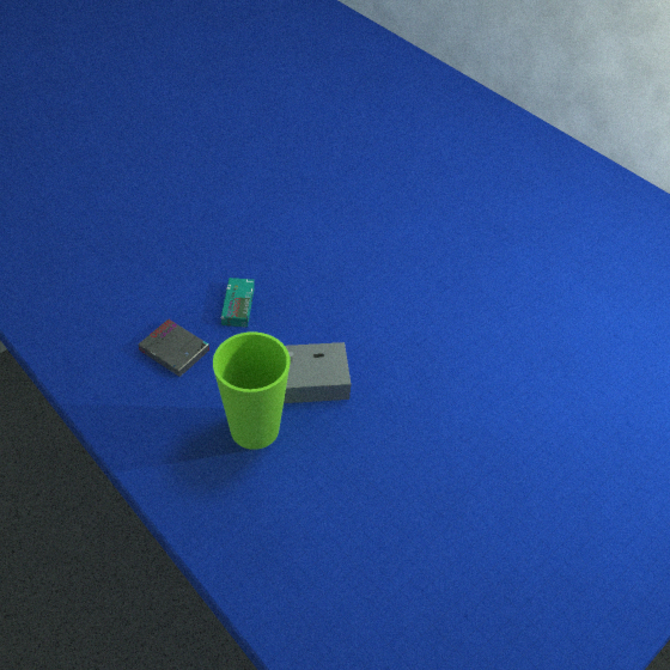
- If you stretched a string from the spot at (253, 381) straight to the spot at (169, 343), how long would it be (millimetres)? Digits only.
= 119
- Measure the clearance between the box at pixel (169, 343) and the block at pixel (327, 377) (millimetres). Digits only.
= 73
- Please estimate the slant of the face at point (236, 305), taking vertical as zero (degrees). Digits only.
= 90
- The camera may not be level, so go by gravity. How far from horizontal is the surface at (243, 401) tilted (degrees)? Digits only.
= 84
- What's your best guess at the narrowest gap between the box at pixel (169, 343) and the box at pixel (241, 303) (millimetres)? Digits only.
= 34
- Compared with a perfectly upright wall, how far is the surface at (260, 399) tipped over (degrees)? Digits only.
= 6
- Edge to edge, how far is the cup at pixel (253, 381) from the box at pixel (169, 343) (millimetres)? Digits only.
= 74
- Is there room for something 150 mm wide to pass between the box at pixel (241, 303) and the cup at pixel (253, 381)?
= no
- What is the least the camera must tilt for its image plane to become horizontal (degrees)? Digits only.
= 41
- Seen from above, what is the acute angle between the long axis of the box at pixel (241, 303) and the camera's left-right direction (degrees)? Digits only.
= 87
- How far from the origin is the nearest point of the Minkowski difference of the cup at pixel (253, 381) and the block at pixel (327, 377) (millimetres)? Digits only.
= 14
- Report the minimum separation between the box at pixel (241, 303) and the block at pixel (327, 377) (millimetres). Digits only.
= 57
